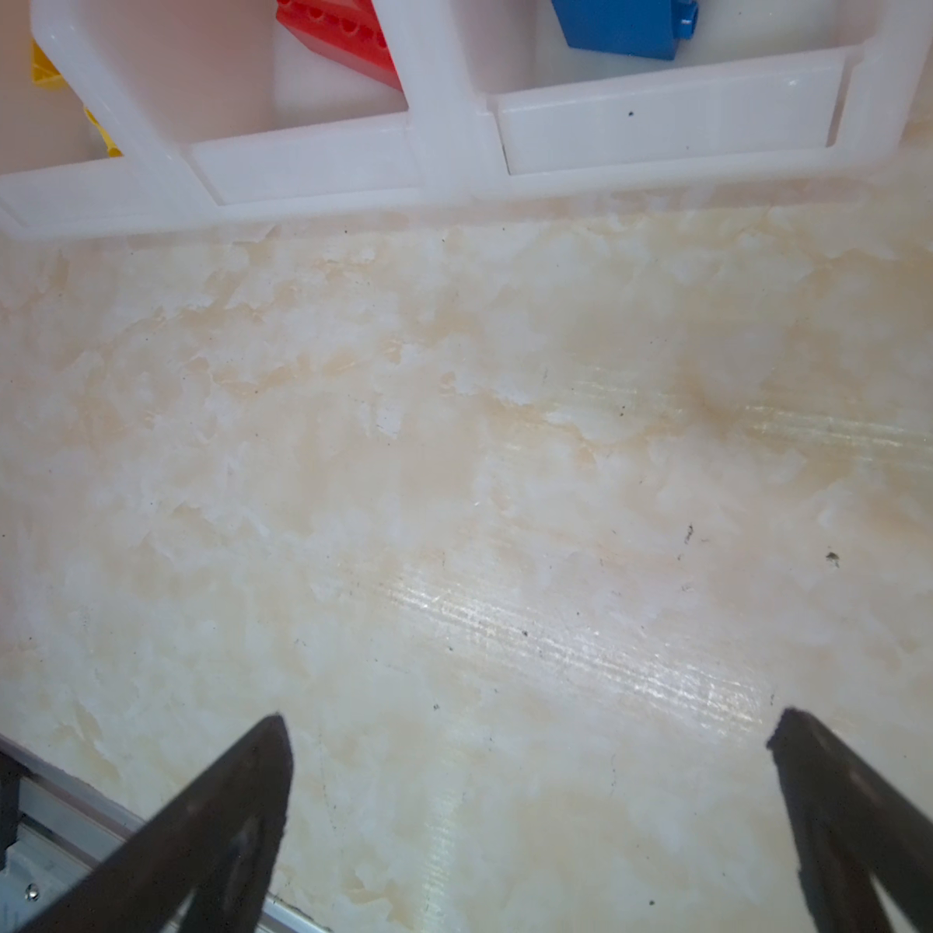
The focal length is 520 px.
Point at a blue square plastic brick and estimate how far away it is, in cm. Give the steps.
Position in the image: (627, 30)
Opposite edges: (563, 29), (693, 29)
Apparent size = 693 - 563 = 130 px
True size ≈ 4.3 cm
Distance from the camera = focal length × true size / apparent size = 520 × 4.3 / 130 = 17.2 cm
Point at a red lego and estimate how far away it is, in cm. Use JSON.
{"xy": [336, 33], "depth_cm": 20.0}
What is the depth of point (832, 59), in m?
0.124
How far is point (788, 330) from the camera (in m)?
0.172
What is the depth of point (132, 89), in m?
0.174
